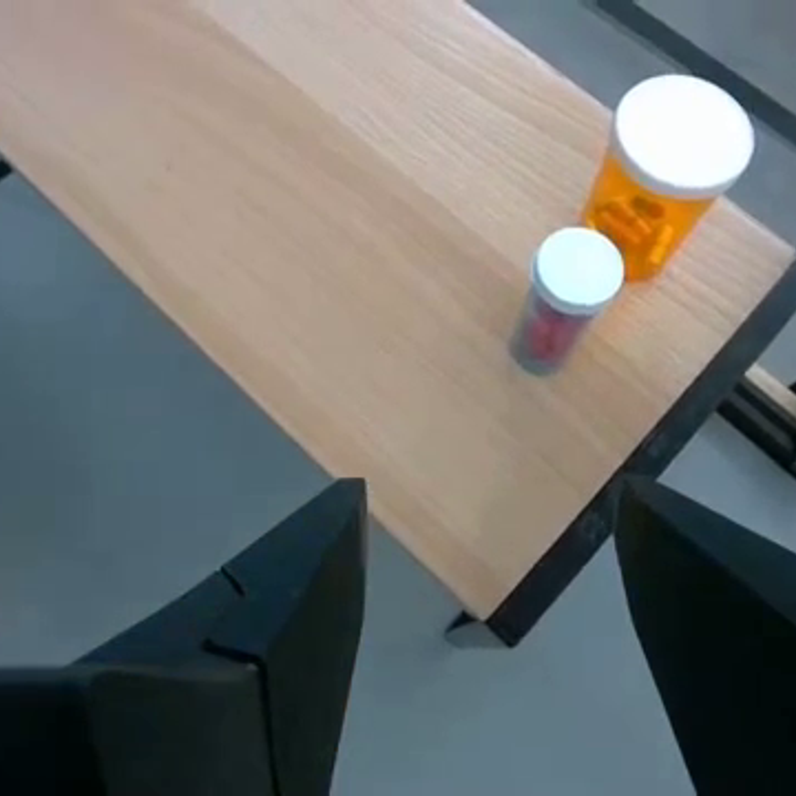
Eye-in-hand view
Measured against the claw, the orange bottle @ <677, 160> lies right.
Measured in the wrist cam image, the orange bottle @ <677, 160>'s vertical distance from the end effector's aim line is 5cm up.
Along the gripper's pointing direction, the orange bottle @ <677, 160> lies ahead of the fingertips by 14cm.
